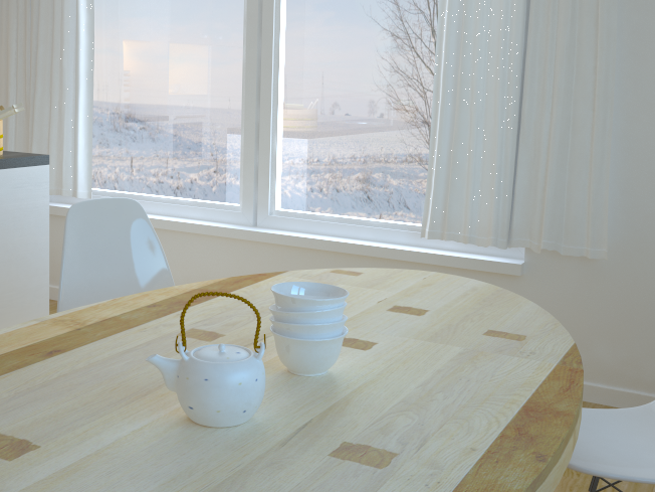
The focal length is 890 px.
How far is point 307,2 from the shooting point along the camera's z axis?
4.16m

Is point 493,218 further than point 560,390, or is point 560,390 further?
point 493,218

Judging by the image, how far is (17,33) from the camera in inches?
189

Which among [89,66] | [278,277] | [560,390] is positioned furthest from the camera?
[89,66]

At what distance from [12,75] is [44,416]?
3.79 meters

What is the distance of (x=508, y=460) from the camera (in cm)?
138

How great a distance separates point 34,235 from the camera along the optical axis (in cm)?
353

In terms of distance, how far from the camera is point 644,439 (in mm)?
2209

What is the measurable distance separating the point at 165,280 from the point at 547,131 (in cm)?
168

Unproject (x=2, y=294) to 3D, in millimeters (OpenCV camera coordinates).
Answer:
(-1253, 185, 3421)

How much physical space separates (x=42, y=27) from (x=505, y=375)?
374 cm

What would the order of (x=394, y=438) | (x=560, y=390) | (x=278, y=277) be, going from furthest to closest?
(x=278, y=277), (x=560, y=390), (x=394, y=438)

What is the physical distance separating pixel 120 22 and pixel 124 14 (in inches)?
1.9

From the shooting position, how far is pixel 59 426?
143 cm

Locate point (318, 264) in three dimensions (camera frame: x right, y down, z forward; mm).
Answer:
(-41, 84, 4237)

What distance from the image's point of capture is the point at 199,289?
2358 mm

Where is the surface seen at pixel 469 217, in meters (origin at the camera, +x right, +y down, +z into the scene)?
(0.59, -0.12, 3.73)

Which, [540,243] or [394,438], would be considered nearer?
[394,438]

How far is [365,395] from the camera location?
5.33ft

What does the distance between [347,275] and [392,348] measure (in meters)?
0.70

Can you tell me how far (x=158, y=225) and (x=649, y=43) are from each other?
2503mm

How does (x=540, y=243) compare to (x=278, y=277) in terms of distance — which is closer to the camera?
(x=278, y=277)

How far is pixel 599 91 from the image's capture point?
3.47m
